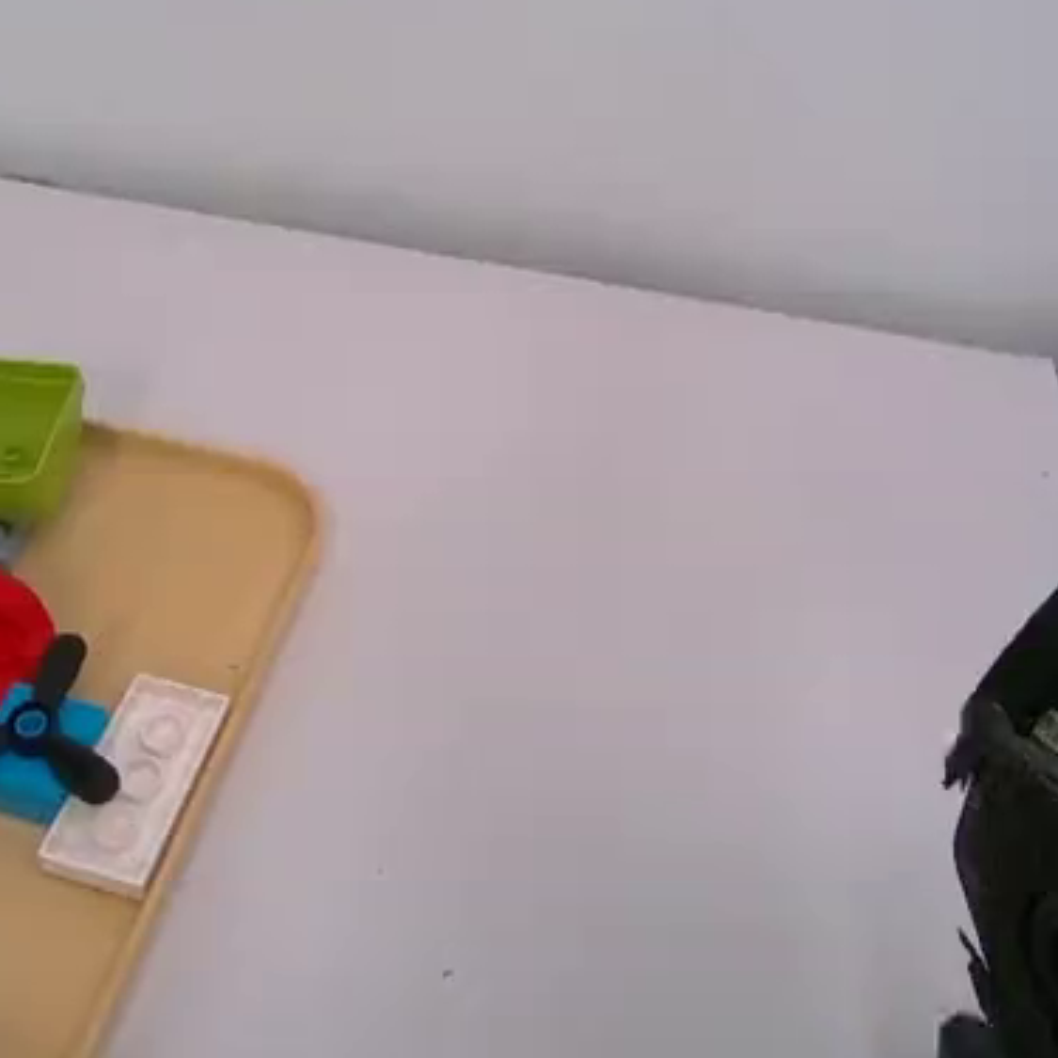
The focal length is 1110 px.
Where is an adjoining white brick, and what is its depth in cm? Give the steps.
Location: (162, 726)
Edge pixels: (86, 882), (178, 682)
Apparent size = √((178 − 86)² + (882 − 682)²) = 220 px
Physical size ≈ 6.5 cm
Depth = focal length × physical size / apparent size = 1110 × 6.5 / 220 = 32.8 cm
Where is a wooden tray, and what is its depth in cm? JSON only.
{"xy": [176, 557], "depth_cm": 40.4}
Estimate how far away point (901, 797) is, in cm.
35.1
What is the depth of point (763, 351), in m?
0.523
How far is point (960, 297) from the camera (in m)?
0.546
